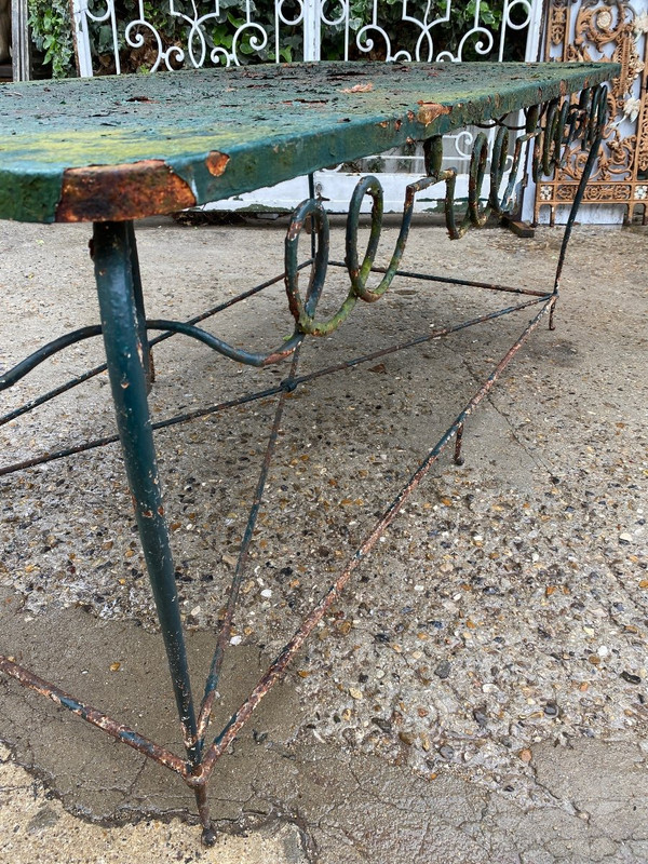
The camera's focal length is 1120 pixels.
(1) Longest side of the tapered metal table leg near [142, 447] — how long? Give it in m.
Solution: 0.59
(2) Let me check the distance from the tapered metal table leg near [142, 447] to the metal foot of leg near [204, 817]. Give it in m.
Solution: 0.56
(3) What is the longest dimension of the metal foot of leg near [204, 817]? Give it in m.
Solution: 0.08
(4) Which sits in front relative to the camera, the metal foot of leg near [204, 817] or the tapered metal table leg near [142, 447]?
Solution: tapered metal table leg
